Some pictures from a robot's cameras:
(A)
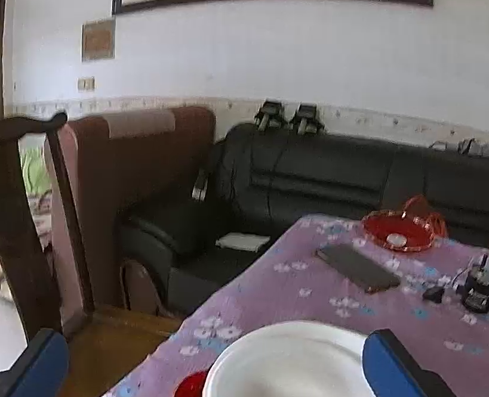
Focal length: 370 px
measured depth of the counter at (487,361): 0.37 m.
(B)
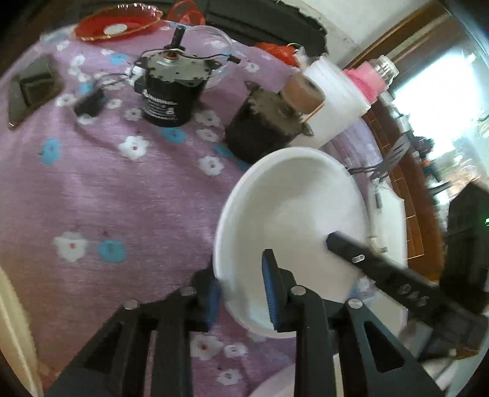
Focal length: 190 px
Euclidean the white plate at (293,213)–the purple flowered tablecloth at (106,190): 0.15 m.
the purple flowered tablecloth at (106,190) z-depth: 0.11 m.
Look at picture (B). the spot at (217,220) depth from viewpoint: 0.15 m.
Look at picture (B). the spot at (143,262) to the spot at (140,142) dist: 0.10 m.
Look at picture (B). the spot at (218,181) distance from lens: 0.16 m.
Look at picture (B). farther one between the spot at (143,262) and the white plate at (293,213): The white plate at (293,213).
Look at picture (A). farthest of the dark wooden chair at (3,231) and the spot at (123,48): The spot at (123,48).
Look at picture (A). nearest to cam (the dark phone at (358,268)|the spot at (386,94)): The dark phone at (358,268).
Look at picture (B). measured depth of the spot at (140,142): 0.13 m.
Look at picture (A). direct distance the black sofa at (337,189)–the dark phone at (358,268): 1.05 m.
